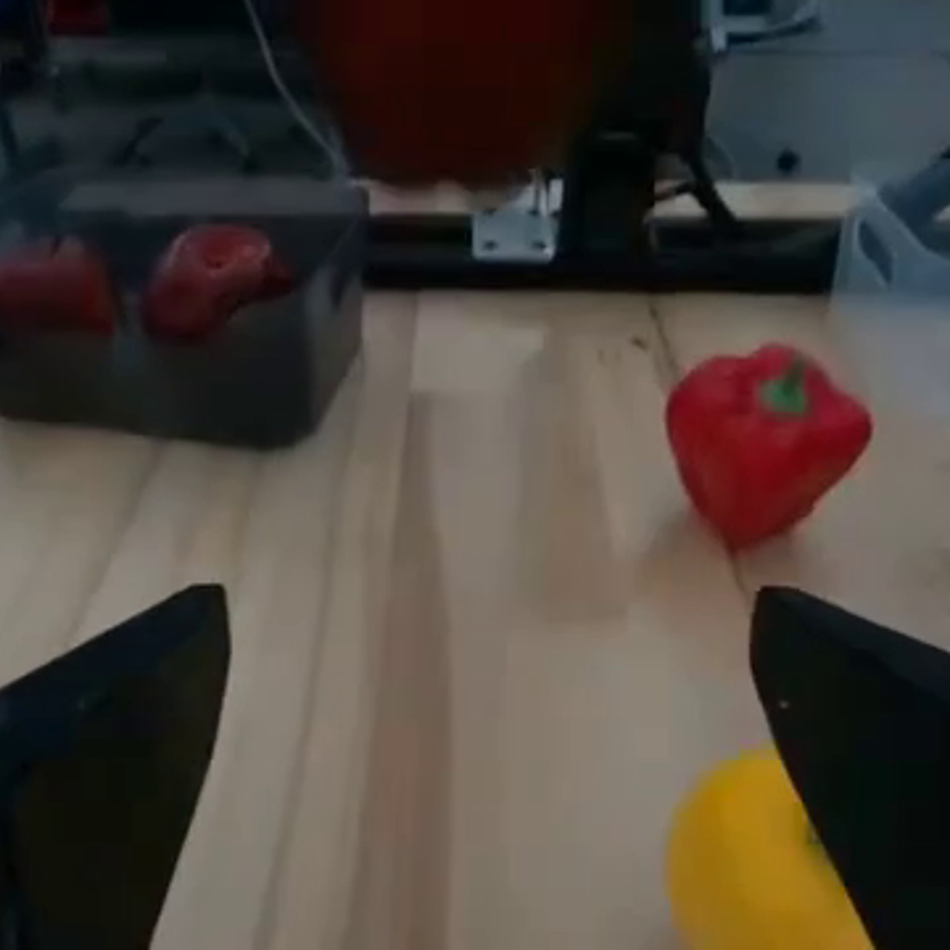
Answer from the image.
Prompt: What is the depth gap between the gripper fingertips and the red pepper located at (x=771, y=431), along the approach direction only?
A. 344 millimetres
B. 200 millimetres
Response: B.

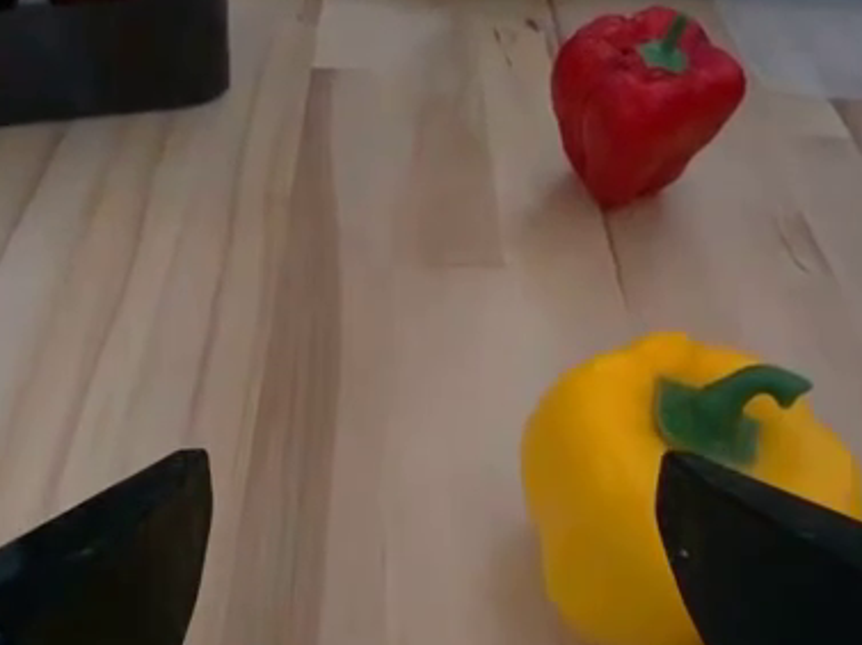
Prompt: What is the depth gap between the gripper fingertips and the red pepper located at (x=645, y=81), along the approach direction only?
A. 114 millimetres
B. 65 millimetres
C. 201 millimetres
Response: C.

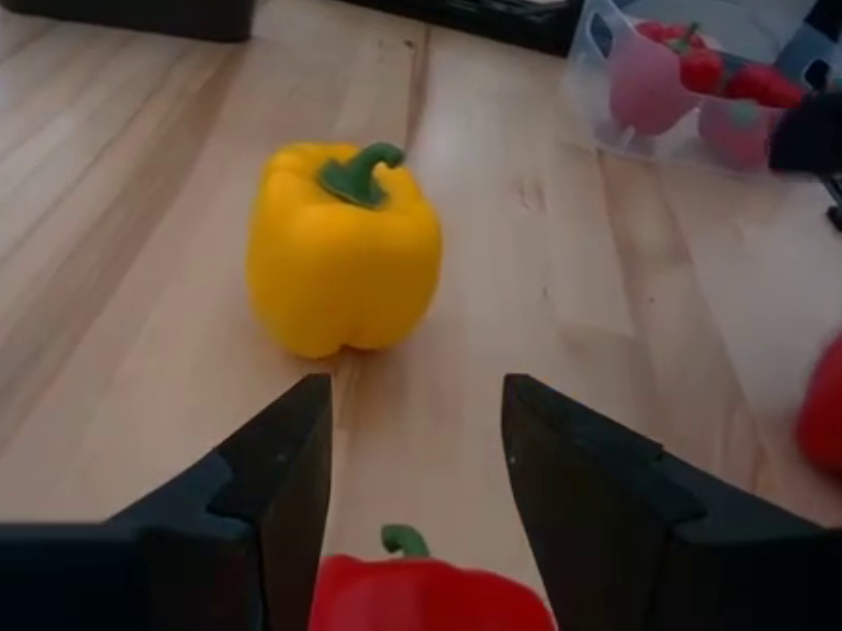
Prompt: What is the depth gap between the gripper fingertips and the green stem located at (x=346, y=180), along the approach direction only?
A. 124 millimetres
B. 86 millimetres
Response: A.

